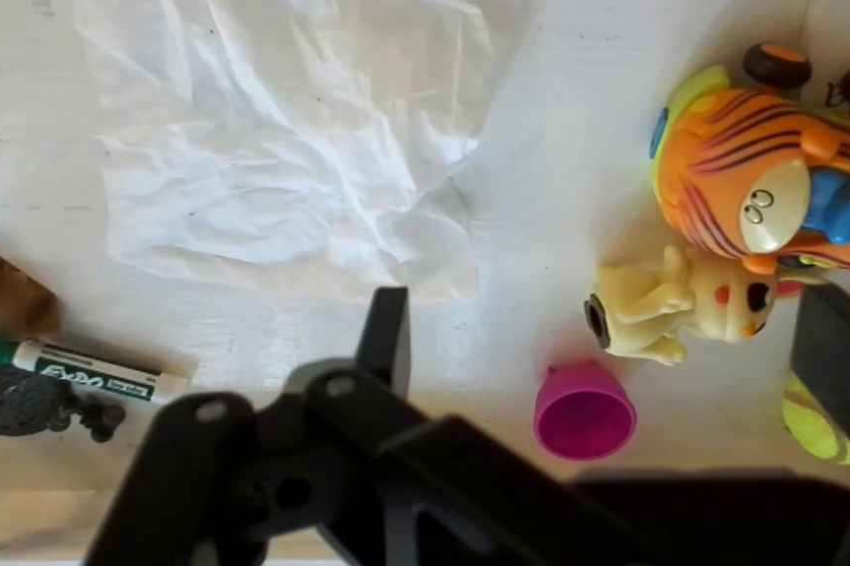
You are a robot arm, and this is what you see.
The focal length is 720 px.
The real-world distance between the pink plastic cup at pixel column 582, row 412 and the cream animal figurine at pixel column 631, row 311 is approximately 10.7 centimetres.
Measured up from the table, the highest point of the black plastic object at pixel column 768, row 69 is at 2.7 centimetres.
